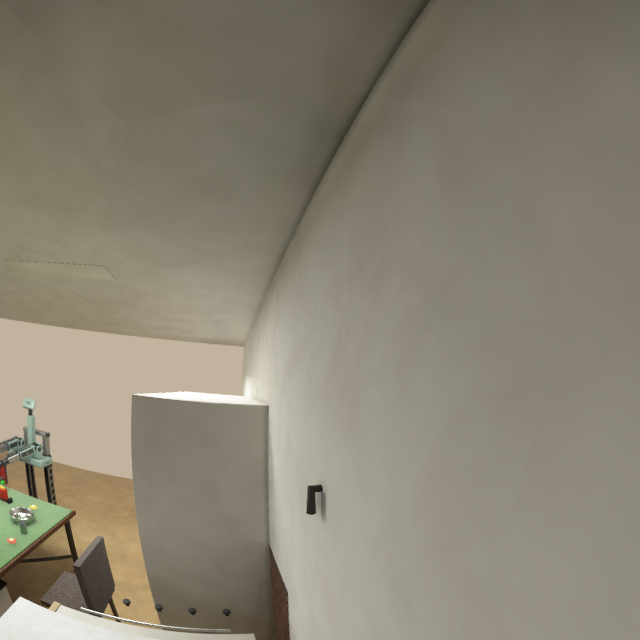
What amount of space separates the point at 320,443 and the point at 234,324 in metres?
2.915

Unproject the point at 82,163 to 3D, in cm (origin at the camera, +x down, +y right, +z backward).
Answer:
(-64.9, -98.5, -76.6)

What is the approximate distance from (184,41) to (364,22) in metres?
0.463

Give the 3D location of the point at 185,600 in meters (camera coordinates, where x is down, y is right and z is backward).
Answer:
(2.004, -0.961, -1.165)

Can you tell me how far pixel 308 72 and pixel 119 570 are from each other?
409.2 centimetres

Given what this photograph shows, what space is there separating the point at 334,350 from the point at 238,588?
199.9 cm

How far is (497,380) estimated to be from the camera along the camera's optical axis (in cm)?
26.9

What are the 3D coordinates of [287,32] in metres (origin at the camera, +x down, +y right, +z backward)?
(-0.719, -0.081, -0.452)

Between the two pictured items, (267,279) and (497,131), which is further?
(267,279)

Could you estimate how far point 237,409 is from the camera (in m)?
1.686

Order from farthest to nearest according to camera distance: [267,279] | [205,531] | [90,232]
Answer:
1. [267,279]
2. [205,531]
3. [90,232]

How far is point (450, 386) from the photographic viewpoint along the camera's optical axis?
341 mm

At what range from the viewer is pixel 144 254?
1608mm

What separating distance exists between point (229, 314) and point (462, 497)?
300.1 centimetres

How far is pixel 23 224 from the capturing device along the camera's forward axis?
1.015 metres

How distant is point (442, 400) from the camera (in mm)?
351

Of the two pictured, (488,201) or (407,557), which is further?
(407,557)

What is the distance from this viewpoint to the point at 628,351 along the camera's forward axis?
0.130 meters

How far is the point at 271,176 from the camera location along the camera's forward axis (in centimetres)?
102.8

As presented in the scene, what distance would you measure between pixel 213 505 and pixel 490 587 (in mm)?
1786

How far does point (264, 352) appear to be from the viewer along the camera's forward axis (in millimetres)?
2163

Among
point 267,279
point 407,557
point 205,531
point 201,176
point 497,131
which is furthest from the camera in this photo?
point 267,279

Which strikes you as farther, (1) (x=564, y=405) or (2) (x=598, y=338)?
(1) (x=564, y=405)
